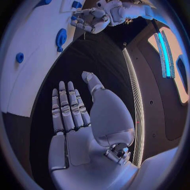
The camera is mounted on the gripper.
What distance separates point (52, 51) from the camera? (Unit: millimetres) Looks like 131 mm.
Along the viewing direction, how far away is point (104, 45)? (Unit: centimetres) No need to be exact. Close to 126 cm.
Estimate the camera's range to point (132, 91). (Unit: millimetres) 1514 mm, roughly.
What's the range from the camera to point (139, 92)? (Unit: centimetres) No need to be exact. It's 130 cm away.
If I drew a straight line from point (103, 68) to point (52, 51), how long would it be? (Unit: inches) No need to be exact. It's about 36 in.
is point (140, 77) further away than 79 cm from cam yes
